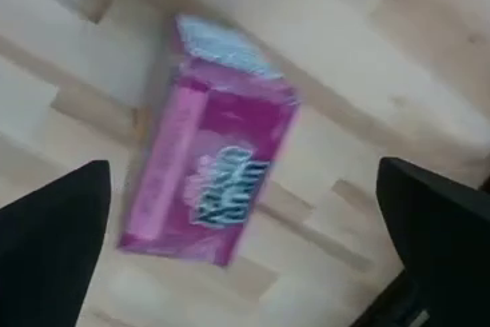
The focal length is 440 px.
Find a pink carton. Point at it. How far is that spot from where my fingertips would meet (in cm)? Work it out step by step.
Where the fingertips would meet: at (256, 183), depth: about 10.9 cm
Pink carton: at (232, 103), depth: about 13.5 cm
Forward = object depth - fingertip depth = 13.5 - 10.9 = 2.6 cm
Right of the fingertips: about -0.5 cm
Down from the fingertips: about -2.0 cm
Straight-line distance = sqrt(forward^2 + right^2 + down^2) = sqrt(2.6^2 + (-0.5)^2 + (-2.0)^2) = 3.3 cm
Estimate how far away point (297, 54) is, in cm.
25.9
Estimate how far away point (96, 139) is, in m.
0.26
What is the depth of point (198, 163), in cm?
13.8
